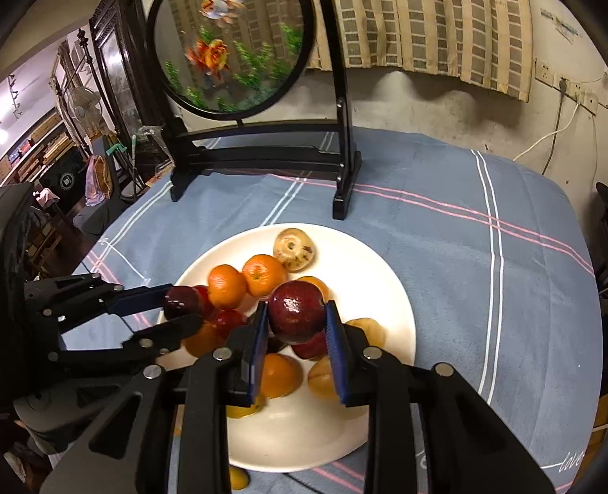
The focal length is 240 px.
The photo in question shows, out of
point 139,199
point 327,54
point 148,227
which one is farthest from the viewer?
point 327,54

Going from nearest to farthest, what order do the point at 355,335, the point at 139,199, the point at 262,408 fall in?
the point at 355,335
the point at 262,408
the point at 139,199

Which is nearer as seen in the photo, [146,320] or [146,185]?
[146,320]

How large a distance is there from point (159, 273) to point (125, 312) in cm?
18.6

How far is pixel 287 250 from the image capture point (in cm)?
25.2

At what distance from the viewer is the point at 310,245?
10.03 inches

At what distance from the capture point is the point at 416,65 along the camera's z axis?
1.744 feet

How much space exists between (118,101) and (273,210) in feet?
5.618

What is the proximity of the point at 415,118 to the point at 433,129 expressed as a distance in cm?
8.0

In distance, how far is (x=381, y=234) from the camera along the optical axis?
285mm

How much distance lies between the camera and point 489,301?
0.628 feet

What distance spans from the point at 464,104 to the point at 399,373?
949mm

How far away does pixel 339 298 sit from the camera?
237 millimetres

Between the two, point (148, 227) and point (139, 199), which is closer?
point (148, 227)

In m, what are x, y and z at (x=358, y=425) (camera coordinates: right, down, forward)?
(0.043, 0.137, 0.144)

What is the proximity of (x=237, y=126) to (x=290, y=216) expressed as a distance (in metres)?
0.178

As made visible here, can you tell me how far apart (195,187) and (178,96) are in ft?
0.627

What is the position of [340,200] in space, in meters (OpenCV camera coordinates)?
(0.048, -0.061, 0.312)

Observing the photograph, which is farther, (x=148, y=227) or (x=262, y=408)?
(x=148, y=227)

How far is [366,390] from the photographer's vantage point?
0.064 metres

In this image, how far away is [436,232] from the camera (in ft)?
0.857

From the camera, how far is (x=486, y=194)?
10.81 inches

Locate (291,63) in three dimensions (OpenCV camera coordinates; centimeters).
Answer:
(-1.5, -23.3, 24.1)
